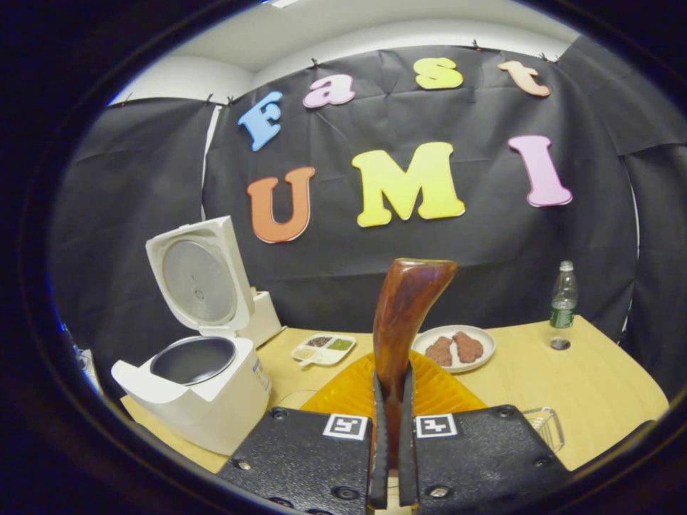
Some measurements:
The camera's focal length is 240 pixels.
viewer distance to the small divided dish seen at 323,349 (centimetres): 57.4
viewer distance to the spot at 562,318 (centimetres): 30.3
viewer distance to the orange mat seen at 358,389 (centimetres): 9.3
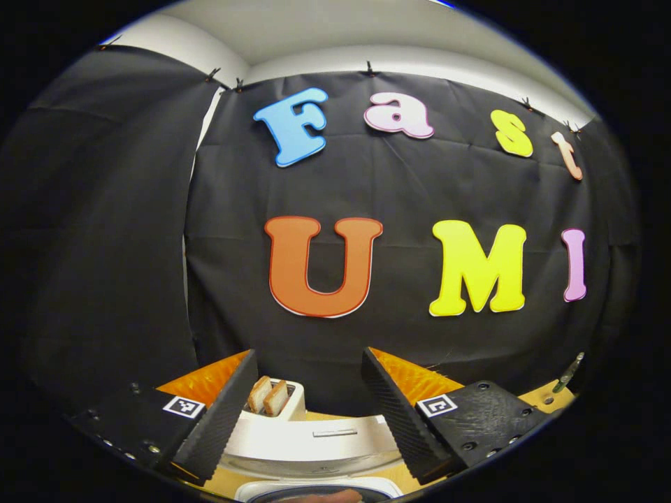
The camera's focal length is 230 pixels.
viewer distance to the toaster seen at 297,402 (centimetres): 36.6
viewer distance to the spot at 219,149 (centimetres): 60.0
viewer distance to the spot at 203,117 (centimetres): 55.3
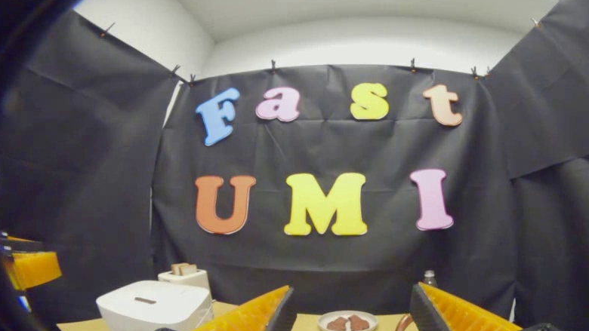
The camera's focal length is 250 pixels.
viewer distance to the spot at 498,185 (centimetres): 80.8
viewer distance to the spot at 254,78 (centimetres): 137.9
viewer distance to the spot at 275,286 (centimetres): 91.3
